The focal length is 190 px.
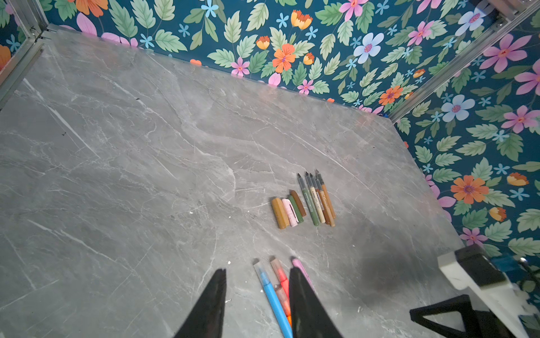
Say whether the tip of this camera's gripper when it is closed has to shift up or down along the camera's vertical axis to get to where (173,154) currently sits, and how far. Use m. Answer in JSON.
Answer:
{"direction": "up", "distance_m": 0.082}

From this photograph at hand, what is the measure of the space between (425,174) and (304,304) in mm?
934

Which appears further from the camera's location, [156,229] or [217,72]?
[217,72]

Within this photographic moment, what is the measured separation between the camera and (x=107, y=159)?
1.081ft

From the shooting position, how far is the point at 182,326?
0.06 m

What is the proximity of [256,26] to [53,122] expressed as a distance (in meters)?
0.49

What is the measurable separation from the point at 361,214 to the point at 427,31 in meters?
0.57

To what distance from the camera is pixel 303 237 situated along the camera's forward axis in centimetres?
39.3

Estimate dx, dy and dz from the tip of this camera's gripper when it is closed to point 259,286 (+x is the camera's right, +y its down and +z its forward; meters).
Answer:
(0.001, 0.130, 0.224)

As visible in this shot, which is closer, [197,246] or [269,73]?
[197,246]

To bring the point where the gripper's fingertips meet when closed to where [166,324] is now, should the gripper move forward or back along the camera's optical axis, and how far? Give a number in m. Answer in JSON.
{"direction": "forward", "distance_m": 0.161}

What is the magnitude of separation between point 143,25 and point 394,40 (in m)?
0.72

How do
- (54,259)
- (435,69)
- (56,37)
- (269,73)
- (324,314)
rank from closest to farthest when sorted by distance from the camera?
(324,314) < (54,259) < (56,37) < (269,73) < (435,69)

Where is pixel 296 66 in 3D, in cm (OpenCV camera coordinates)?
(12.1, -31.8, 61.4)

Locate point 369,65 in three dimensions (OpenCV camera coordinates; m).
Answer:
(0.382, -0.340, 0.647)

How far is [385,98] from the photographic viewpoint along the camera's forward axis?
777 mm

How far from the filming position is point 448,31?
58.6 centimetres

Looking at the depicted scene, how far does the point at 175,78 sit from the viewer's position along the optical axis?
480 millimetres

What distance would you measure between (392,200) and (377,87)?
1.391ft

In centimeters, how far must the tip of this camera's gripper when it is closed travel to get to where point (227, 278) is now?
24.6

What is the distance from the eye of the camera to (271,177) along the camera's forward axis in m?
0.44

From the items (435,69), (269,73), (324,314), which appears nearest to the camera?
(324,314)

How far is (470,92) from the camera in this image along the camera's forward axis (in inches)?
25.26

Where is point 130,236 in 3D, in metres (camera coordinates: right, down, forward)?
(-0.195, 0.093, 0.288)

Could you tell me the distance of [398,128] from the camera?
2.775ft

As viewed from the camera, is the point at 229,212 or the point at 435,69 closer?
the point at 229,212

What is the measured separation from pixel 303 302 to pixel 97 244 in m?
0.32
